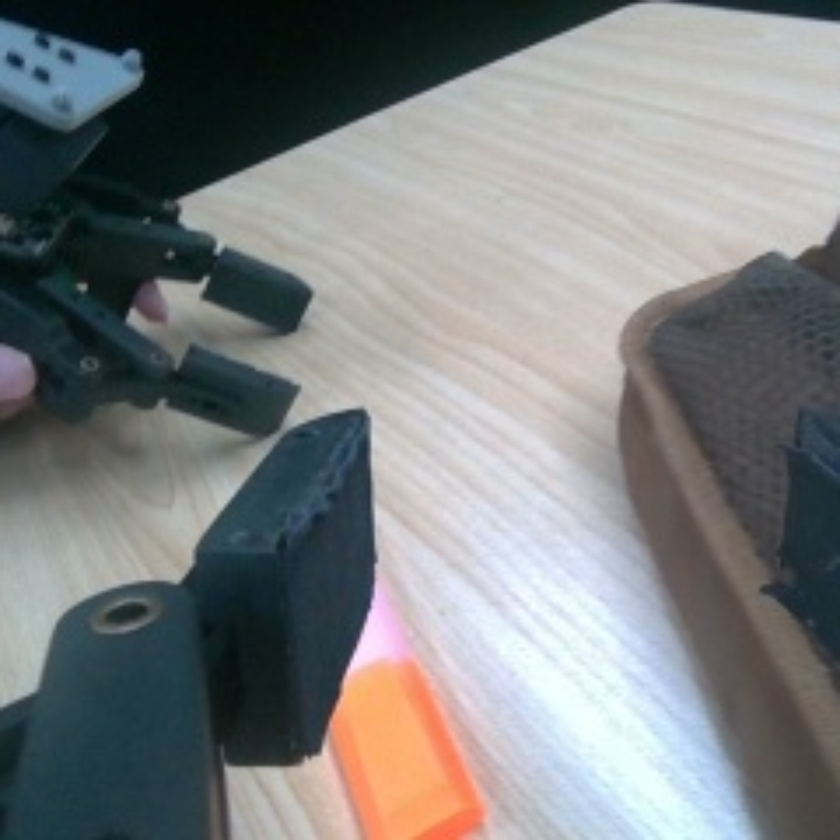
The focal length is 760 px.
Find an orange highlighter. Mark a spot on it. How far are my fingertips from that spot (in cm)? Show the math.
Where the fingertips would meet: pixel (572, 477), depth ~ 11.2 cm
Orange highlighter: pixel (414, 792), depth ~ 15.9 cm
Ahead = object depth - fingertip depth = 15.9 - 11.2 = 4.7 cm
Right of the fingertips ~ -2.9 cm
Down from the fingertips ~ 7.0 cm
Total distance = sqrt(ahead**2 + right**2 + down**2) = sqrt(4.7**2 + (-2.9)**2 + 7.0**2) = 8.9 cm
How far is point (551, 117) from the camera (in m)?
0.462
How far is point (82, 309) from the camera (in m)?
0.243
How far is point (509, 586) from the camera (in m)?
0.212
